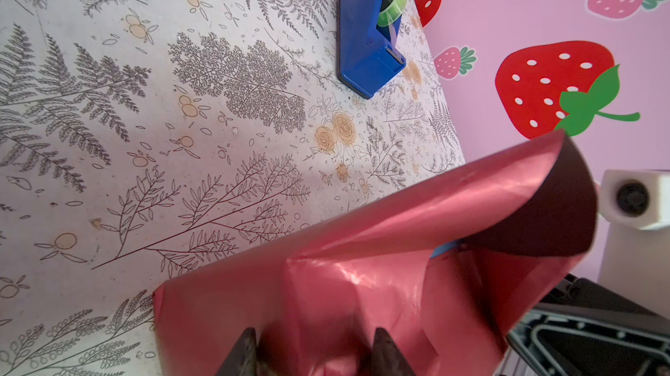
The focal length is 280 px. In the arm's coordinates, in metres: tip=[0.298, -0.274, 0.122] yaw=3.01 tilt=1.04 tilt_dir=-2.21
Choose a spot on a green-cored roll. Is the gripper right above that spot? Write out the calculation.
Green-cored roll: at (394, 7)
Going straight down, the gripper lands at: (312, 345)
Error right in the image ≈ 0.166 m
Error up in the image ≈ 0.333 m
Image right, in the arm's axes = (cos(yaw), sin(yaw)) = (cos(3.01), sin(3.01)) = (-0.991, 0.131)
Image up, in the arm's axes = (-sin(yaw), cos(yaw)) = (-0.131, -0.991)
Move = error right · image right + error up · image up = 0.166 · (-0.991, 0.131) + 0.333 · (-0.131, -0.991) = (-0.208, -0.308) m
New position = tip + move = (0.298, -0.274) + (-0.208, -0.308) = (0.090, -0.582) m
Distance to move = √((-0.208)² + (-0.308)²) = 0.372 m
Lined up (within 0.02 m)? 0.372 ≥ 0.02, so no
